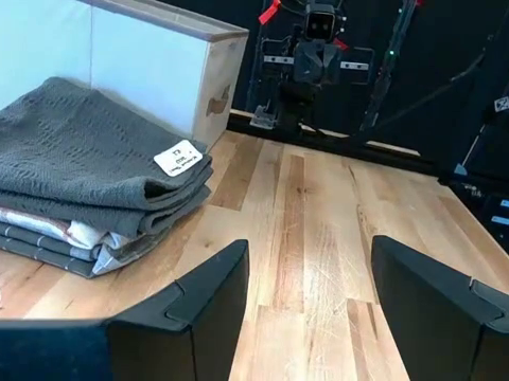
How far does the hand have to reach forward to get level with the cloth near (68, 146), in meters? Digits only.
0.271
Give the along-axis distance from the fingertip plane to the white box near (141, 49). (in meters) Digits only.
0.343
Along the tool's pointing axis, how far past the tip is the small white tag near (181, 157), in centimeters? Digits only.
29.6
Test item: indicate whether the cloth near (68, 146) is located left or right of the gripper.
left
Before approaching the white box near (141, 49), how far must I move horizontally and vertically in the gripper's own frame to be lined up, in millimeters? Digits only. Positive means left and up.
(182, 79)
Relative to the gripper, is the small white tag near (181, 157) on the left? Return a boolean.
True
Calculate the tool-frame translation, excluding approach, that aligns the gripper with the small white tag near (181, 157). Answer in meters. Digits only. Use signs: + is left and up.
(0.132, -0.041)
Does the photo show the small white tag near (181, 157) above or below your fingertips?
Above
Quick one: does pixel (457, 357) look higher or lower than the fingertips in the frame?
Lower
